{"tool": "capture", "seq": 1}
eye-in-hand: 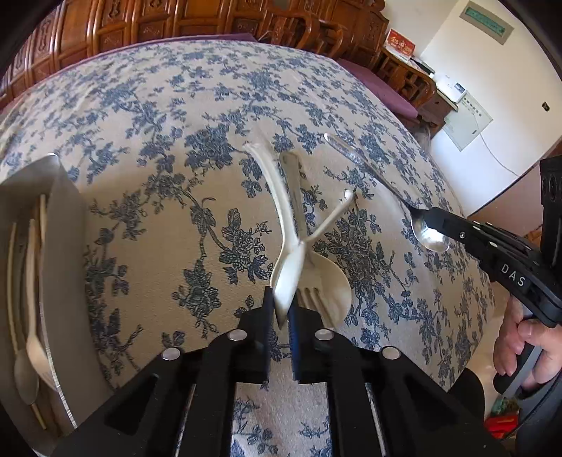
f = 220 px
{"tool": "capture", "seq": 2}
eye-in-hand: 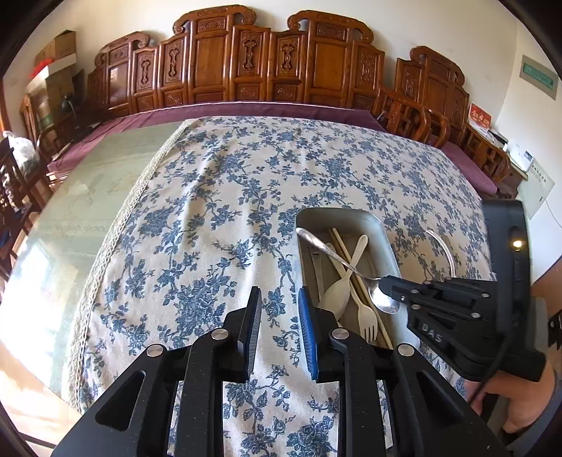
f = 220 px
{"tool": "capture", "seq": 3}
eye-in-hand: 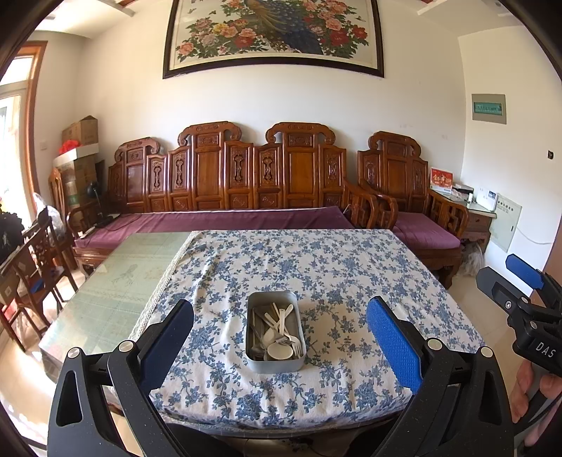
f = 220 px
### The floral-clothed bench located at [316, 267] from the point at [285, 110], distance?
126.9 centimeters.

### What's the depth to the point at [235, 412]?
30.1 centimeters.

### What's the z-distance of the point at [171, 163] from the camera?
149.7 centimeters.

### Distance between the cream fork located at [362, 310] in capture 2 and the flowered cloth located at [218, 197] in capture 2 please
28.6 centimeters.

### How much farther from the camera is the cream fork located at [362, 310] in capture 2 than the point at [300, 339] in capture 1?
14.5 centimeters.

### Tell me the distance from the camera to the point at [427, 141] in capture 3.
145.8 centimeters.

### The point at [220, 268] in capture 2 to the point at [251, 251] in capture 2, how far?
4.9 centimeters.

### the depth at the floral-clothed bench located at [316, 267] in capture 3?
73.1 centimeters.

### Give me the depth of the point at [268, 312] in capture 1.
9.7 centimeters.

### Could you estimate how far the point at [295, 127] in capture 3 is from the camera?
143.8 centimeters.

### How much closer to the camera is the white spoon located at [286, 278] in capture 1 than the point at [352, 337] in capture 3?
34.1 centimeters.

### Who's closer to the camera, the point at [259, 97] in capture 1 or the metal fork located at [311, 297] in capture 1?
The metal fork located at [311, 297] in capture 1.

